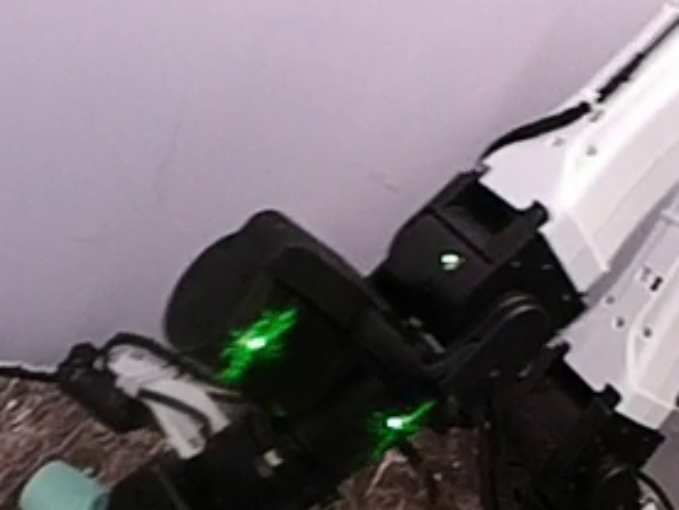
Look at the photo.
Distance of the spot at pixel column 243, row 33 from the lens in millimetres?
606 mm
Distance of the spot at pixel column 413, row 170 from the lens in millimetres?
648 mm
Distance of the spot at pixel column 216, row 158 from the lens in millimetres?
651 mm
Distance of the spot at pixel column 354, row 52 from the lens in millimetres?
609 mm
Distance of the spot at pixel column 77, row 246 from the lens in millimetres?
691 mm
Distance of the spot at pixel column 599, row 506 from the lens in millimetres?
435 mm
